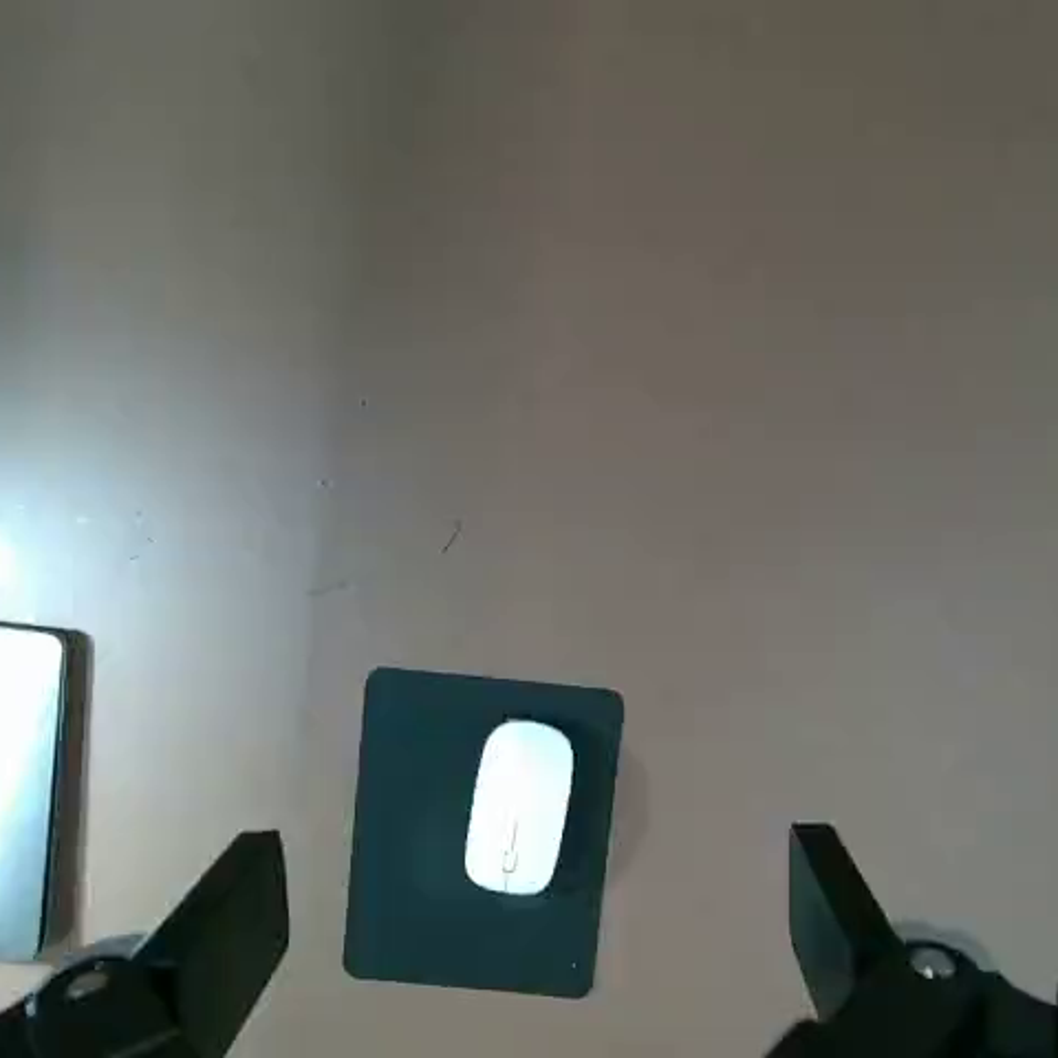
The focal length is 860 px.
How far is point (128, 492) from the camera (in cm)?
52.7
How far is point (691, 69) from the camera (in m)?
0.51
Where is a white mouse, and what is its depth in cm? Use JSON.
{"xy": [527, 759], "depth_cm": 51.7}
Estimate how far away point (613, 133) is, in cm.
51.4
